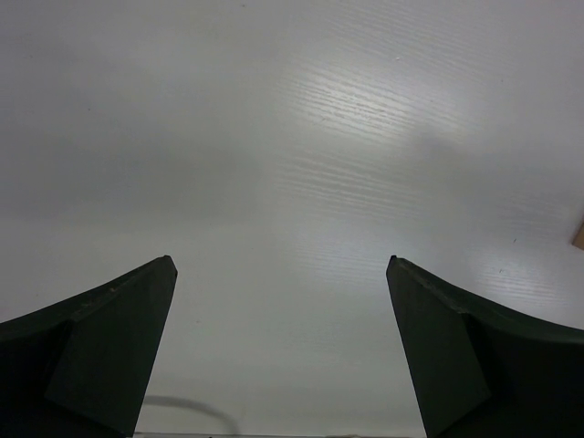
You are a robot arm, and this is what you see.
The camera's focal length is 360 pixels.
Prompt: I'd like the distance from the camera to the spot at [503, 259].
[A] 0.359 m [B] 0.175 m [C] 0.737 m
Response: [A] 0.359 m

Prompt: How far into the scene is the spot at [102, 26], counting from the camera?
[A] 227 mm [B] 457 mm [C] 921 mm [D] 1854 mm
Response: [A] 227 mm

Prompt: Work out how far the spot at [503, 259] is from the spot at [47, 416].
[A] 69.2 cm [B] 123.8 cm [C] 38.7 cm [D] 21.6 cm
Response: [C] 38.7 cm

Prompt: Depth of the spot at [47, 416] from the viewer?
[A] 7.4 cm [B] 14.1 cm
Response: [A] 7.4 cm

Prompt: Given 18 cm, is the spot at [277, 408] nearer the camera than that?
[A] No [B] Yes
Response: [A] No

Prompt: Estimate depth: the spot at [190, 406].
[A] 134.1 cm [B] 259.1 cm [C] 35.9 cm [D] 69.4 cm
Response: [C] 35.9 cm

